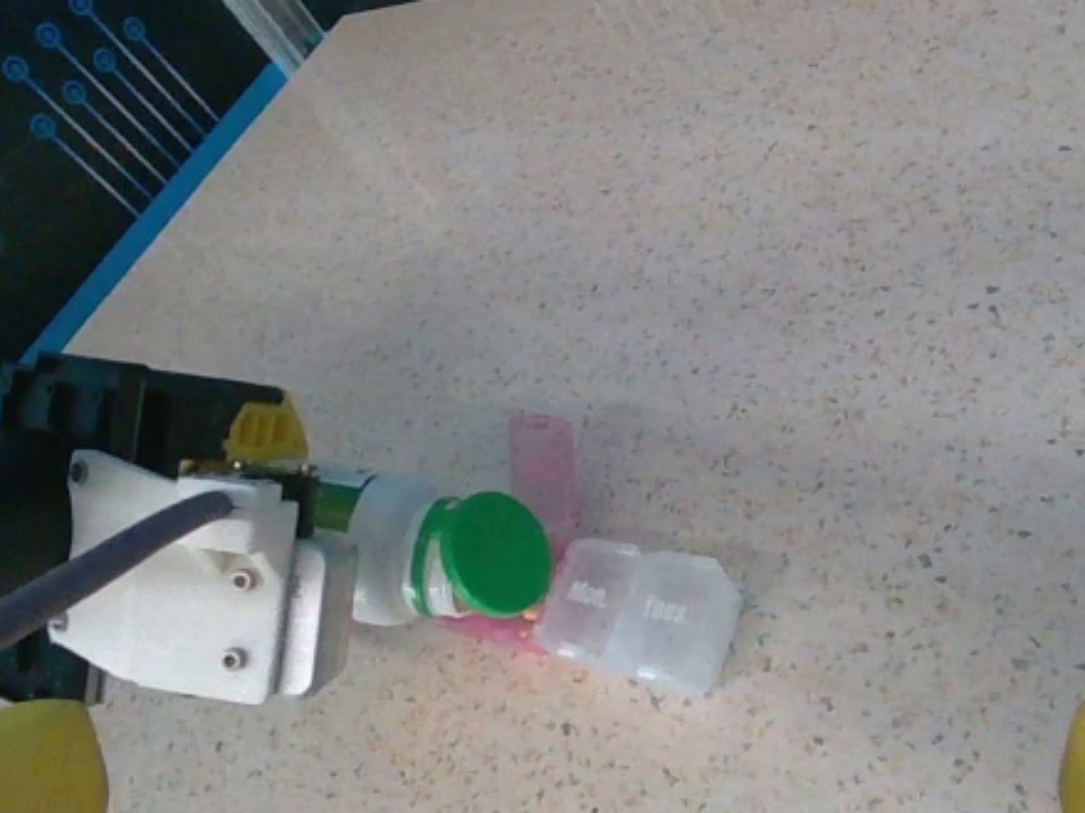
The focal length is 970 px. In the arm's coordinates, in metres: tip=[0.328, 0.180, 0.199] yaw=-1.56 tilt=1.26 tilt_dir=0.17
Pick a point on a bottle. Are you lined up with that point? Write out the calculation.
Bottle: pixel (438, 554)
Going straight down, the gripper lands: below the picture
Offset right in the picture ~ -0.103 m
Offset up in the picture ~ 0.124 m
Picture right, in the arm's axes = (cos(yaw), sin(yaw)) = (cos(-1.56), sin(-1.56)) = (0.011, -1.000)
Picture up, in the arm's axes = (-sin(yaw), cos(yaw)) = (1.000, 0.011)
Move = offset right * picture right + offset up * picture up = -0.103 * (0.011, -1.000) + 0.124 * (1.000, 0.011) = (0.123, 0.104) m
Target = tip + move = (0.328, 0.180) + (0.123, 0.104) = (0.451, 0.284) m
Length of the move = sqrt(0.123**2 + 0.104**2) = 0.161 m
Lined up (within 0.02 m)? 0.161 >= 0.02, so no
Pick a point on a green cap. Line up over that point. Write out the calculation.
Green cap: pixel (493, 542)
Going straight down, the gripper lands: below the picture
Offset right in the picture ~ -0.090 m
Offset up in the picture ~ 0.130 m
Picture right, in the arm's axes = (cos(yaw), sin(yaw)) = (cos(-1.56), sin(-1.56)) = (0.011, -1.000)
Picture up, in the arm's axes = (-sin(yaw), cos(yaw)) = (1.000, 0.011)
Move = offset right * picture right + offset up * picture up = -0.090 * (0.011, -1.000) + 0.130 * (1.000, 0.011) = (0.129, 0.091) m
Target = tip + move = (0.328, 0.180) + (0.129, 0.091) = (0.457, 0.271) m
Length of the move = sqrt(0.129**2 + 0.091**2) = 0.158 m
Lined up before the move (within 0.02 m)? 0.158 >= 0.02, so no
